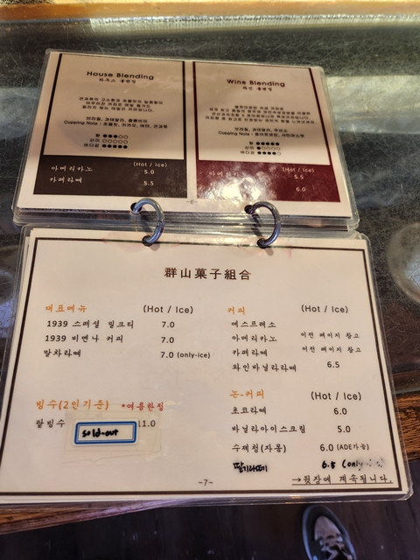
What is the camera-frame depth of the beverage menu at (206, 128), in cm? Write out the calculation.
Opposite edges: (27, 143), (342, 149)
Actual size across the view ≈ 22.3 cm
Size in pixels = √((342 - 27)² + (149 - 143)²) = 315 px
Focal length ≈ 390 px
Distance from the camera = focal length × actual size / size in pixels = 390 × 22.3 / 315 = 27.6 cm
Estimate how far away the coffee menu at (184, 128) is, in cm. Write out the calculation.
Opposite edges: (25, 145), (342, 149)
Actual size across the view ≈ 22.4 cm
Size in pixels = √((342 - 25)² + (149 - 145)²) = 317 px
Distance from the camera = focal length × actual size / size in pixels = 390 × 22.4 / 317 = 27.6 cm
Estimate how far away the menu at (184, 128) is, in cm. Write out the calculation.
Opposite edges: (21, 165), (347, 169)
Actual size across the view ≈ 23.1 cm
Size in pixels = √((347 - 21)² + (169 - 165)²) = 326 px
Distance from the camera = focal length × actual size / size in pixels = 390 × 23.1 / 326 = 27.6 cm
